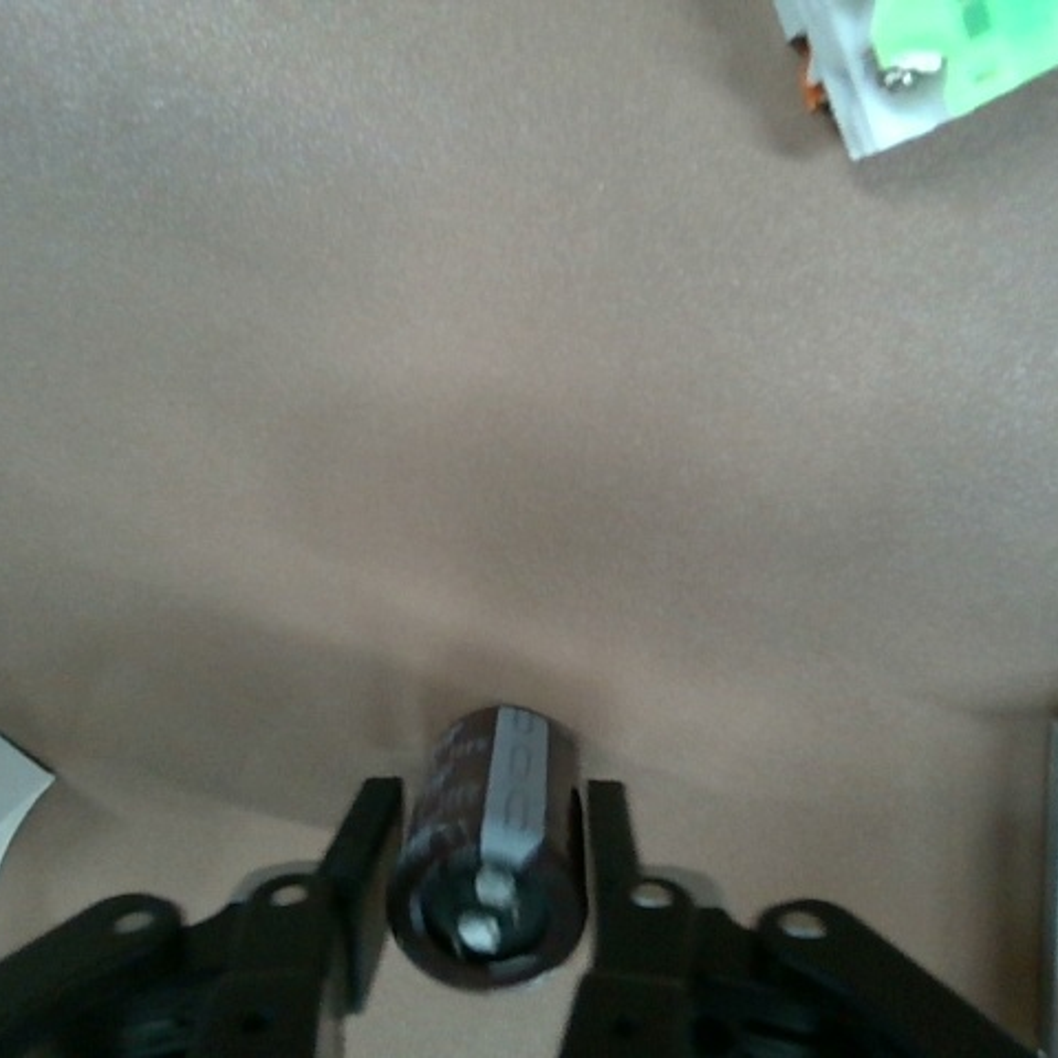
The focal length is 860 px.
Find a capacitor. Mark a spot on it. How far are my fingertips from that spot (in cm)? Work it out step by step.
Where the fingertips would meet: at (491, 861), depth: about 16.4 cm
Capacitor: at (488, 838), depth: about 12.4 cm
Forward = object depth - fingertip depth = 12.4 - 16.4 = -4.0 cm
Right of the fingertips: about 0.2 cm
Down from the fingertips: about -1.9 cm
Distance = sqrt(forward^2 + right^2 + down^2) = sqrt((-4.0)^2 + 0.2^2 + (-1.9)^2) = 4.4 cm
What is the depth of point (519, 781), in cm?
13.9
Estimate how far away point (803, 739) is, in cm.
16.6
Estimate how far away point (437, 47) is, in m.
0.128
